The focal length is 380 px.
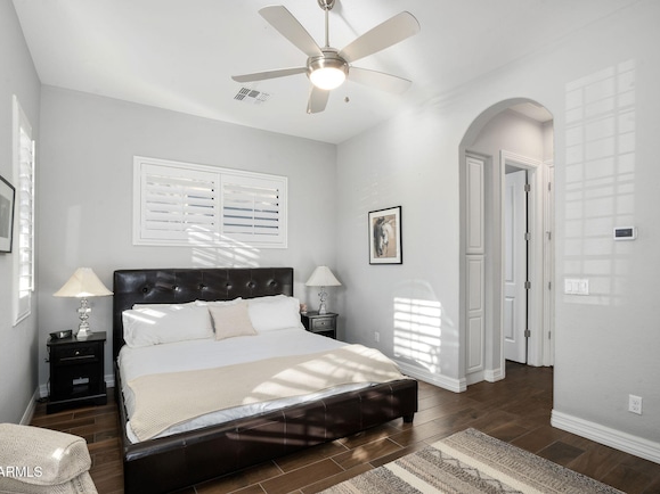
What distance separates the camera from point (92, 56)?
3150 millimetres

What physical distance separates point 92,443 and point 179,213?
2.42 m

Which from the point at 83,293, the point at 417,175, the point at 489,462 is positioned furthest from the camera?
the point at 417,175

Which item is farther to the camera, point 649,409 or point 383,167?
point 383,167

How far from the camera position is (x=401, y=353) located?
4364mm

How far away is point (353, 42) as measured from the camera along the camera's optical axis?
2182 mm

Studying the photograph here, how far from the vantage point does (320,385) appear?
8.51ft

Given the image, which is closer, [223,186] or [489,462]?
[489,462]

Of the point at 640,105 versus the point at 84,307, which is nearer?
the point at 640,105

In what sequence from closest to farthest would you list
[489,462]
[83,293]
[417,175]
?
[489,462] → [83,293] → [417,175]

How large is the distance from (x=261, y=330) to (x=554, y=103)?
3.39 meters

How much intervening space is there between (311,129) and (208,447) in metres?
3.91

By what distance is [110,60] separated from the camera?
3228 mm

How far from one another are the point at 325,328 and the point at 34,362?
3.00 meters

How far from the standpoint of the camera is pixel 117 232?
3961 millimetres

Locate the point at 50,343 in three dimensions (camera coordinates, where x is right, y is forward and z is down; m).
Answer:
(-2.39, 3.19, 0.82)

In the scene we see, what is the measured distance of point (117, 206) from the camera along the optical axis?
13.0 feet

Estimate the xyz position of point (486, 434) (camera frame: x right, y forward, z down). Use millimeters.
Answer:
(1179, 2857, 1416)

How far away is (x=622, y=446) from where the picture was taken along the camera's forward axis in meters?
2.58

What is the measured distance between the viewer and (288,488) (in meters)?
2.16

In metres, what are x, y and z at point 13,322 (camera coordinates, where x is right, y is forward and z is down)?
(-2.16, 2.53, 0.52)

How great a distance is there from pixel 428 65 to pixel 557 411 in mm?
3053

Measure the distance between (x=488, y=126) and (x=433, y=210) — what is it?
1.12 m
